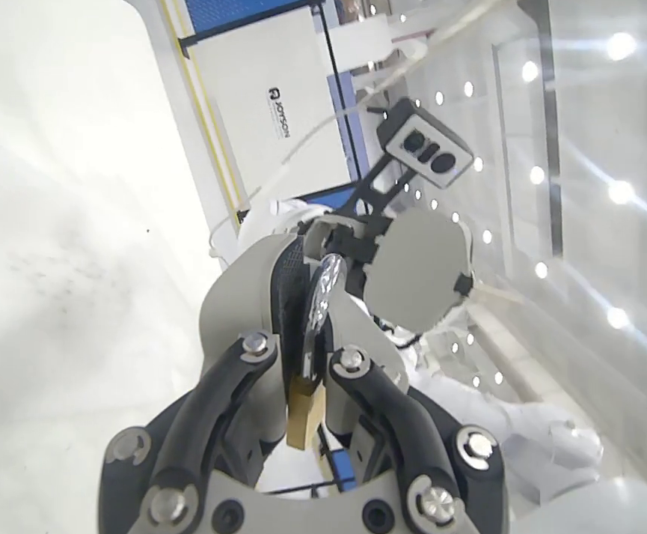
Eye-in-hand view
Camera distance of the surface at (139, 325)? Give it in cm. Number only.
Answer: 38.9
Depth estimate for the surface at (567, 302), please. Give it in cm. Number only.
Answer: 563.9
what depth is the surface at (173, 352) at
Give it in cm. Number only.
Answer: 45.2
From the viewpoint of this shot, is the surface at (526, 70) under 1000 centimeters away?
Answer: yes
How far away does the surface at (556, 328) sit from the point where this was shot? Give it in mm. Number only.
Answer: 5807
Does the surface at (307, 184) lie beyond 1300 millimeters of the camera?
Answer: yes
